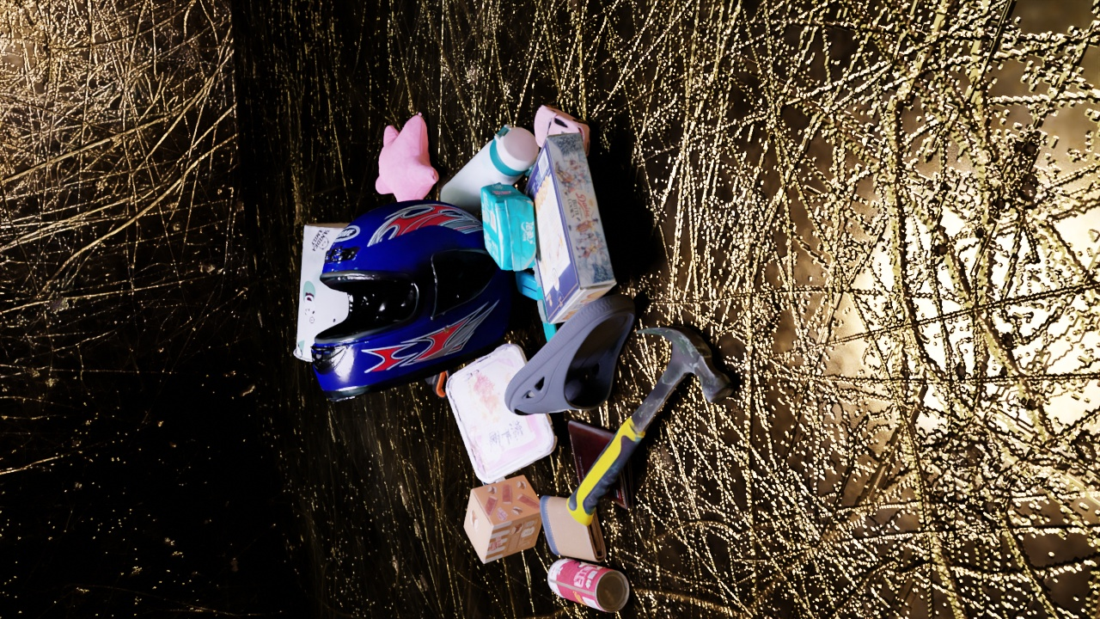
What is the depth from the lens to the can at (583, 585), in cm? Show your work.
Edge pixels: (547, 573), (628, 596)
Physical size across the view ≈ 11.5 cm
Size in pixels = √((628 - 547)² + (596 - 573)²) = 84 px
Focal length ≈ 790 px
Distance = focal length × physical size / size in pixels = 790 × 11.5 / 84 = 108.2 cm
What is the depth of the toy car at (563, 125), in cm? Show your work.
Edge pixels: (533, 125), (589, 135)
Physical size across the view ≈ 7.1 cm
Size in pixels = √((589 - 533)² + (135 - 125)²) = 57 px
Distance = focal length × physical size / size in pixels = 790 × 7.1 / 57 = 98.4 cm
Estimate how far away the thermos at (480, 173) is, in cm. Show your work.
Edge pixels: (457, 206), (532, 132)
Physical size across the view ≈ 15.0 cm
Size in pixels = √((532 - 457)² + (206 - 132)²) = 105 px
Distance = focal length × physical size / size in pixels = 790 × 15.0 / 105 = 112.9 cm
